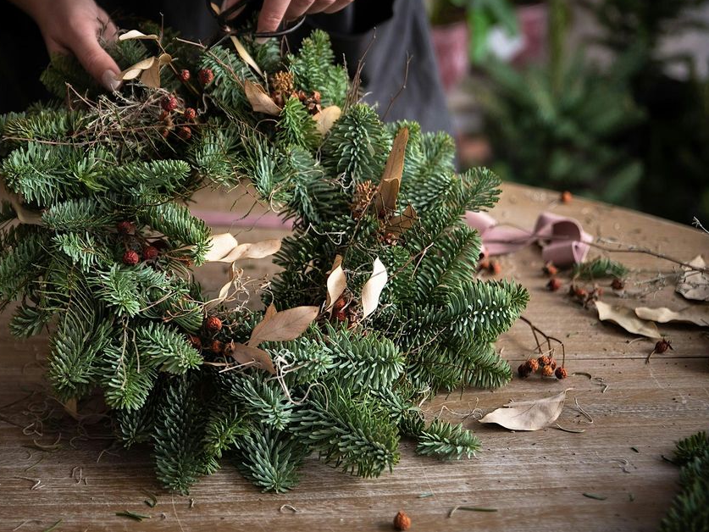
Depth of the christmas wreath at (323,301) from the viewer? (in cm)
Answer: I'd estimate 95.6cm.
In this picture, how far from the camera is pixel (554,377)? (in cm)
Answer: Roughly 97.6cm from the viewpoint.
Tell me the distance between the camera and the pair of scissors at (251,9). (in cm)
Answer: Approximately 103.7cm.
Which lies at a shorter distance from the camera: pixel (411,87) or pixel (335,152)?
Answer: Closer: pixel (335,152)
